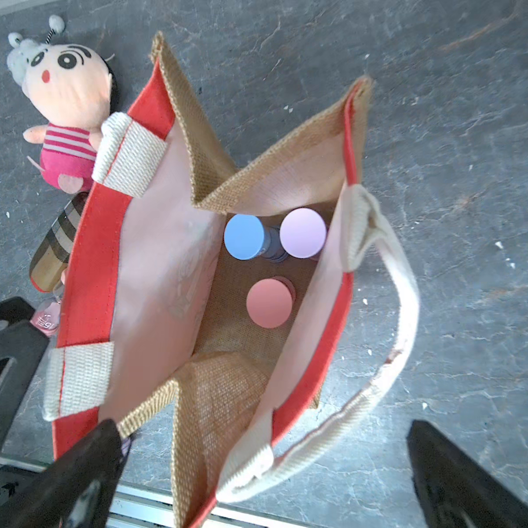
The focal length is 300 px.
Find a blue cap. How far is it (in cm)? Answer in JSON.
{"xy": [244, 229], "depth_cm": 28.2}
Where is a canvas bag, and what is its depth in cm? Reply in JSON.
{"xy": [211, 360], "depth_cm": 22.1}
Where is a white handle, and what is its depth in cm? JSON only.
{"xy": [267, 470], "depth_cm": 14.9}
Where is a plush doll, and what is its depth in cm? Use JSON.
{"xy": [62, 75], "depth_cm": 36.6}
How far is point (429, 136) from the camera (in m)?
0.346
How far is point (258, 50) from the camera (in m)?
0.396
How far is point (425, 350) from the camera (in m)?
0.343
